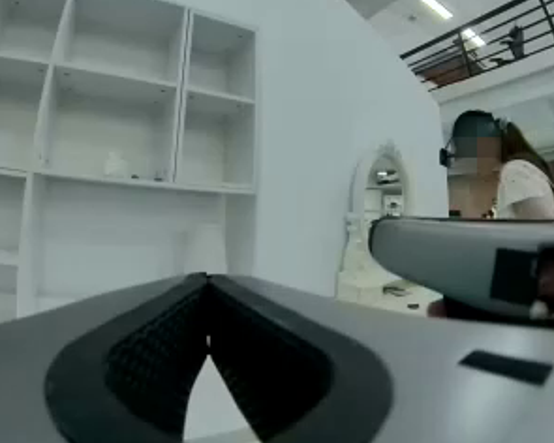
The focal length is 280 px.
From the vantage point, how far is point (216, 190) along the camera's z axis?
880 mm

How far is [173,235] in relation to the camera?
3.514ft

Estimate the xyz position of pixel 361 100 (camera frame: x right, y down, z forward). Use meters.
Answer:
(0.557, -0.723, 1.684)

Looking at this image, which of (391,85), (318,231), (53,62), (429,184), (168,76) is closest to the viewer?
(53,62)

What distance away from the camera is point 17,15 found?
0.585m

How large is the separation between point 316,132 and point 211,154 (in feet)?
2.015

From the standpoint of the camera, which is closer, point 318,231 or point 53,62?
point 53,62

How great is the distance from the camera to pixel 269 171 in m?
1.294

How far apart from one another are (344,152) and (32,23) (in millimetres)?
1648

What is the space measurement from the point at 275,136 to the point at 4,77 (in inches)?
45.68

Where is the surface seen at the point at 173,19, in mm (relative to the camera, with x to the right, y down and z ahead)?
(-363, -743, 821)

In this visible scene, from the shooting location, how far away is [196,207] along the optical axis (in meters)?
1.113

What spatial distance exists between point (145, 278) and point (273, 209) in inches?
24.43

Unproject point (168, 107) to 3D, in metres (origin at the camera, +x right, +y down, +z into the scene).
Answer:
(-0.370, -0.383, 0.870)

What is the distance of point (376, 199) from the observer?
6.088ft

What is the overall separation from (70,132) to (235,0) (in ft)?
3.471

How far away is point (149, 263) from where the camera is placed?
102.7cm

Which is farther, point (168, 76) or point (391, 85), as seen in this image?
point (391, 85)

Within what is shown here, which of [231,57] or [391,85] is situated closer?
[231,57]

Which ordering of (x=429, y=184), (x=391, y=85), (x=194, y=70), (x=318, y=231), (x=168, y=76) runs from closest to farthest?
(x=168, y=76), (x=194, y=70), (x=318, y=231), (x=391, y=85), (x=429, y=184)

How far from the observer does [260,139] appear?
0.970 meters

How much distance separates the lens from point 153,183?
764 mm

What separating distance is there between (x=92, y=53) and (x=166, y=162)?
55.7 cm
